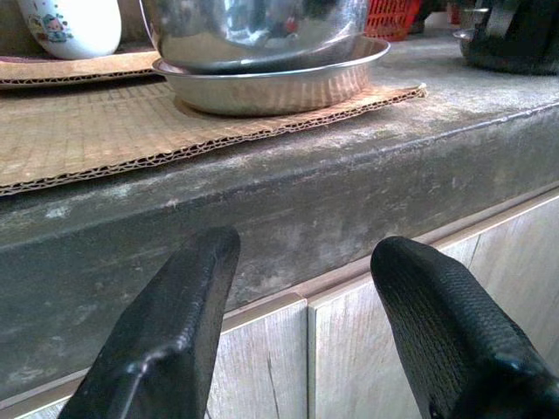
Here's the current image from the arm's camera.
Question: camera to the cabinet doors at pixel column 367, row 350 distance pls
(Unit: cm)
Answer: about 27.7 cm

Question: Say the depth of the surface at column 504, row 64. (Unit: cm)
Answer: about 33.3 cm

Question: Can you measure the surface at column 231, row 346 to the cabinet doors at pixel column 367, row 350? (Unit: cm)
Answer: about 12.1 cm

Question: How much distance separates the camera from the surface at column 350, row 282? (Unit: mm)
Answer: about 230 mm

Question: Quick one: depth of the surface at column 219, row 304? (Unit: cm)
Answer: about 7.9 cm

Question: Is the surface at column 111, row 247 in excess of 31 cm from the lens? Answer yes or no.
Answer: no

